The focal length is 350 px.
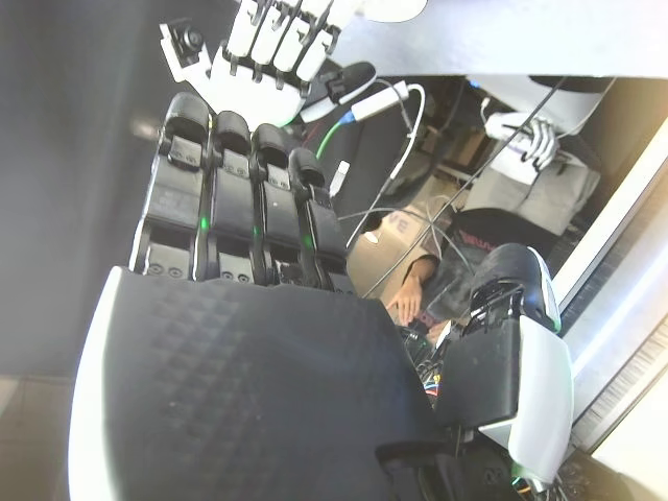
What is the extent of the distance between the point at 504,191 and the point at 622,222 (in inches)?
39.49

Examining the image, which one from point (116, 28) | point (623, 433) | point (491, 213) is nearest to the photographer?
point (623, 433)

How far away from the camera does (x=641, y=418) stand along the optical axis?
350 mm

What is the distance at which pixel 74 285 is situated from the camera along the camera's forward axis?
0.798m

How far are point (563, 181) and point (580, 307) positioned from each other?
100.5 centimetres

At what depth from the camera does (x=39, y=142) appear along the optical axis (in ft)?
2.127

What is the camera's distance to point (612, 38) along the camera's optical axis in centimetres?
23.3

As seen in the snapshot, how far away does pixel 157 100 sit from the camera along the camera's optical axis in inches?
27.90

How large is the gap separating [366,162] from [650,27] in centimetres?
81.6

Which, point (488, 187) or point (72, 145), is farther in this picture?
point (488, 187)

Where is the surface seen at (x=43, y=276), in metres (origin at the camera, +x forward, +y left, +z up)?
(0.761, 0.679, -0.002)

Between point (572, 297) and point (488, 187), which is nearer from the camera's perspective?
point (572, 297)

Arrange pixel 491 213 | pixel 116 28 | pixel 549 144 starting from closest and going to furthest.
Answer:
1. pixel 116 28
2. pixel 549 144
3. pixel 491 213

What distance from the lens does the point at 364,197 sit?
1043 millimetres

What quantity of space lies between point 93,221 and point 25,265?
0.173 metres

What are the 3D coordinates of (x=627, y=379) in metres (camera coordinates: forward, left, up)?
(0.369, -0.309, -0.114)

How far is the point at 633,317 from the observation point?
38.2cm

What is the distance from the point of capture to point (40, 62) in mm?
597

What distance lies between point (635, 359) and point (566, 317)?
3.43 inches

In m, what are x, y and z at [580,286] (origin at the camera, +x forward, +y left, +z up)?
(0.438, -0.301, -0.015)

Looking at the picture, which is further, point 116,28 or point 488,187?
point 488,187

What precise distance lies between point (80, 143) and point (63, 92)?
94 mm

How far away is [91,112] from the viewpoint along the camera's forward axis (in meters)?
0.665
